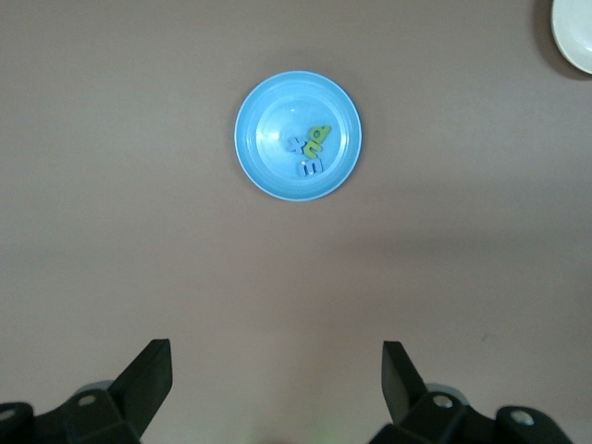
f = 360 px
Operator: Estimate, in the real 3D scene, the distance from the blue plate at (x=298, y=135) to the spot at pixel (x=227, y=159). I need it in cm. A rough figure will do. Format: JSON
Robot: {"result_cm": 12}
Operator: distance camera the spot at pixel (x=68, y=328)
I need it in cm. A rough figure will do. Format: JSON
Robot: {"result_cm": 66}
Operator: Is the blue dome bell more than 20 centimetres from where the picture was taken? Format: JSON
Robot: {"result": null}
